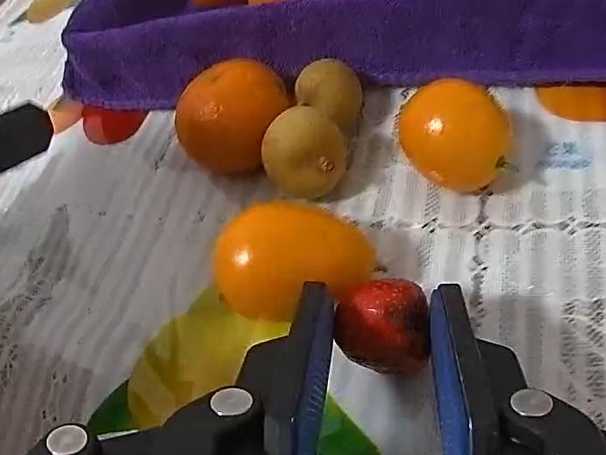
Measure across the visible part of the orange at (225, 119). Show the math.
Physical size ≈ 4.0 cm
Opposite edges: (203, 166), (254, 60)
Size in the image = √((254 - 203)² + (166 - 60)²) = 118 px
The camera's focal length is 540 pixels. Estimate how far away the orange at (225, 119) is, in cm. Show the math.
Distance from the camera = focal length × physical size / size in the image = 540 × 4.0 / 118 = 18.3 cm
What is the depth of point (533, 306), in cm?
13.4
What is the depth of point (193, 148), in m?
0.174
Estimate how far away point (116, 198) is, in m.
0.192
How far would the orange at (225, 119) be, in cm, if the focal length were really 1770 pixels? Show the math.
Distance from the camera = focal length × physical size / size in the image = 1770 × 4.0 / 118 = 60.0 cm
